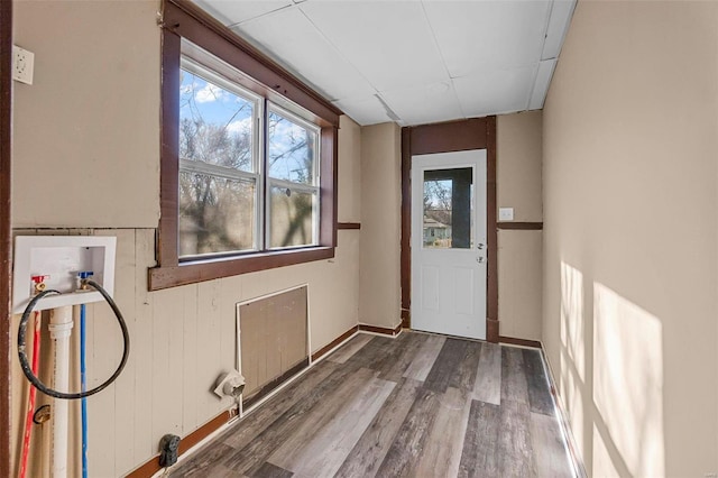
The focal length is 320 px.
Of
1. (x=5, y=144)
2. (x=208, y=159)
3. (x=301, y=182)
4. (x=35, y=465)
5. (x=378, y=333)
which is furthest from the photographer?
(x=378, y=333)

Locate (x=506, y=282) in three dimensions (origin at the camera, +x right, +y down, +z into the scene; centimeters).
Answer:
(161, 47, 346)

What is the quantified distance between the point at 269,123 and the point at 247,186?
59cm

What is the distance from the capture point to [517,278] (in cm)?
341

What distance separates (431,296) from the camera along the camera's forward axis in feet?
12.6

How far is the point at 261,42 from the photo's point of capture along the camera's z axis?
6.98 ft

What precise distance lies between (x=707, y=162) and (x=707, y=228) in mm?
139

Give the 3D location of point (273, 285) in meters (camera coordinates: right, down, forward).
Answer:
(-0.67, 0.36, 2.46)

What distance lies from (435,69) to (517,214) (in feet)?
5.85

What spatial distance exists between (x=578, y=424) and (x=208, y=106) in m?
2.83

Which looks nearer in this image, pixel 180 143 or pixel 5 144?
pixel 5 144

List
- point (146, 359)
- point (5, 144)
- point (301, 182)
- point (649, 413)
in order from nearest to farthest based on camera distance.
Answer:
point (5, 144), point (649, 413), point (146, 359), point (301, 182)

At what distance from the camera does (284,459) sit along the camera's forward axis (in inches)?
69.0

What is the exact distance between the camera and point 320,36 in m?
2.07

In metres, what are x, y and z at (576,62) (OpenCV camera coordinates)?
(1.23, -1.00, 1.80)

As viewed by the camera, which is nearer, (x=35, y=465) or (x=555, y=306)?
(x=35, y=465)

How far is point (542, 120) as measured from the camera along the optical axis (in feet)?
10.7

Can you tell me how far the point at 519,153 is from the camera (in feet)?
11.1

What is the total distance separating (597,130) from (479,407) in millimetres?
1899

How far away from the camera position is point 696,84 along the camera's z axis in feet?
2.32

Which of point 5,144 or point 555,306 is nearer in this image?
point 5,144

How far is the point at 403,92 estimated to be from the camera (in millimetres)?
2918

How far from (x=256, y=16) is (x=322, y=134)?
146 centimetres
